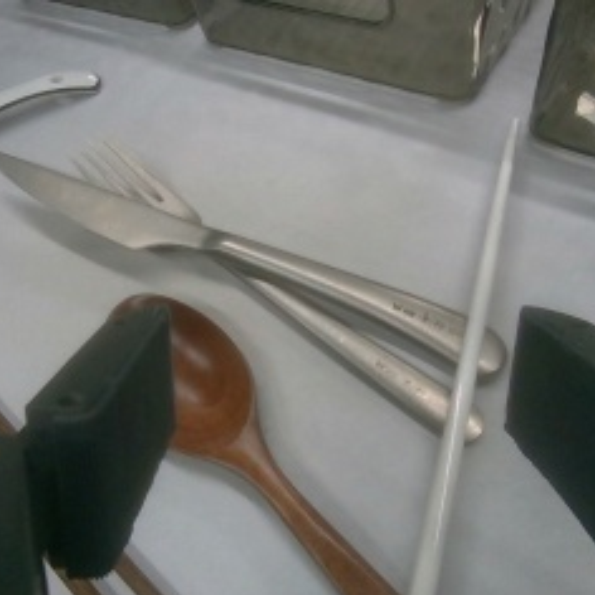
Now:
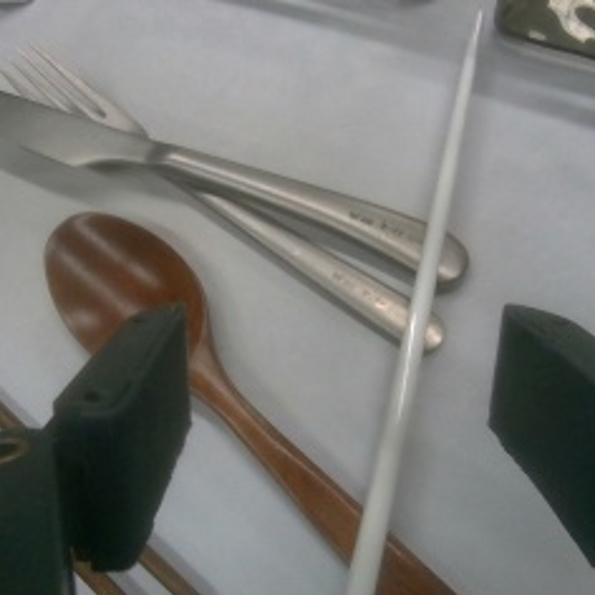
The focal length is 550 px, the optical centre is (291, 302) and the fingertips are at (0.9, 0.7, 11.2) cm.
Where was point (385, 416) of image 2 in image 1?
[427, 506]
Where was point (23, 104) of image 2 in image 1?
[89, 189]
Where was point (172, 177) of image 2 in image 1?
[225, 263]
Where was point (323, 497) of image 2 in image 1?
[365, 586]
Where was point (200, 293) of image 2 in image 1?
[248, 375]
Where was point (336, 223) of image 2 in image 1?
[380, 313]
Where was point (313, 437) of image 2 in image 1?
[356, 524]
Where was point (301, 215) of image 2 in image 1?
[346, 304]
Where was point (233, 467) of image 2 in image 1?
[276, 551]
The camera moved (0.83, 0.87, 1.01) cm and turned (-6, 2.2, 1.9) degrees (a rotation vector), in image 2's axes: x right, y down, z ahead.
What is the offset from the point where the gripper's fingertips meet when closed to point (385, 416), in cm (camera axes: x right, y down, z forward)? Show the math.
Match in image 1: (427, 506)
Lens distortion: small
Corrected for the turn = (427, 506) rotated by (6, -2.2, -1.9) degrees = (406, 437)
Shift in x = 406 - 385 = 21 px
Pixels from centre = 406 - 291 = 115 px
Depth = (focal length · move right - pixels from centre · move ahead) / shift = (550 · 0.83 - 115 · 1.01) / 21 = (456.5 - 116.15) / 21 = 340.35 / 21 = 16.2 cm
Right of the camera = (x - centre x) · depth / focal length = (385 - 291) · 16.2 / 550 = 2.8 cm
Down from the camera = (y - centre y) · depth / focal length = (416 - 302) · 16.2 / 550 = 3.4 cm
Offset = (right, down, depth) - fingertips = (2.8, 3.4, 16.2) - (0.9, 0.7, 11.2) = (1.9, 2.7, 5.0) cm
If I closed now, would that point be between the fingertips? no
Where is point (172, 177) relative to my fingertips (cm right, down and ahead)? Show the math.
Match in image 1: (225, 263)
Lens distortion: small
Corrected for the turn = (225, 263) rotated by (6, -2.2, -1.9) degrees = (200, 207)
Shift in y = 207 - 177 = 30 px
Pixels from centre = 207 - 302 = -95 px
Depth = (focal length · move down - pixels from centre · move ahead) / shift = (550 · 0.87 - (-95) · 1.01) / 30 = (478.5 - (-95.95)) / 30 = 574.45 / 30 = 19.1 cm
Right of the camera = (x - centre x) · depth / focal length = (172 - 291) · 19.1 / 550 = -4.1 cm
Down from the camera = (y - centre y) · depth / focal length = (177 - 302) · 19.1 / 550 = -4.3 cm
Offset = (right, down, depth) - fingertips = (-4.1, -4.3, 19.1) - (0.9, 0.7, 11.2) = (-5.0, -5.0, 7.9) cm
If I closed now, would that point be between the fingertips? no
